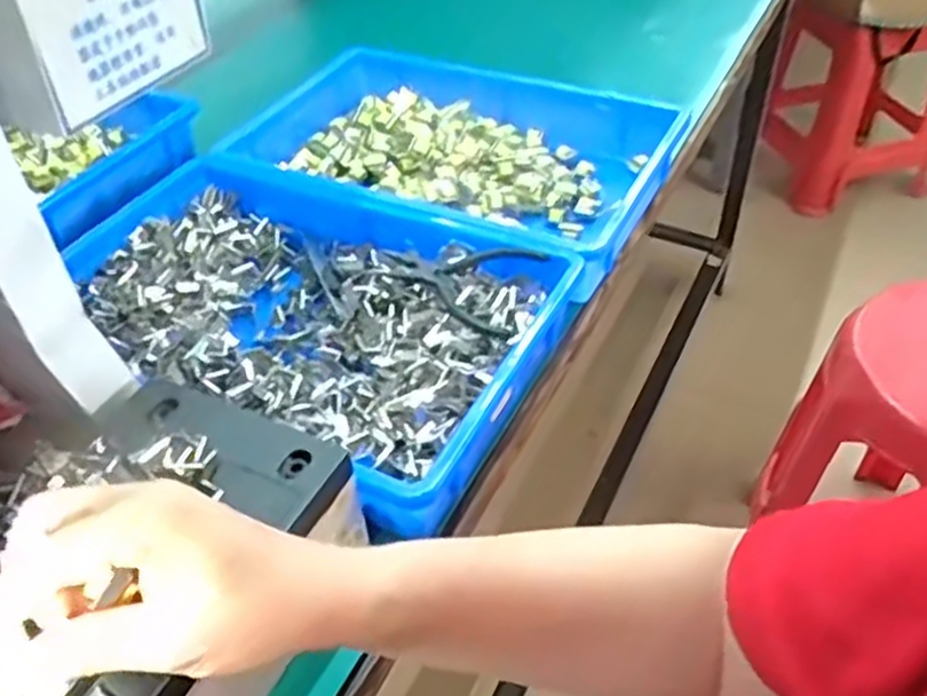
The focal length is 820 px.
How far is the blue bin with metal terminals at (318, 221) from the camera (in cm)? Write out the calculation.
Opposite edges: (91, 230), (443, 529)
Actual size ≈ 33.6 cm
Apparent size = √((443 - 91)² + (529 - 230)²) = 462 px
Depth = focal length · actual size / apparent size = 820 · 33.6 / 462 = 59.6 cm
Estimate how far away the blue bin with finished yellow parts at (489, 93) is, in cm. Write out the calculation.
Opposite edges: (240, 126), (607, 273)
Actual size ≈ 36.3 cm
Apparent size = √((607 - 240)² + (273 - 126)²) = 395 px
Depth = focal length · actual size / apparent size = 820 · 36.3 / 395 = 75.4 cm
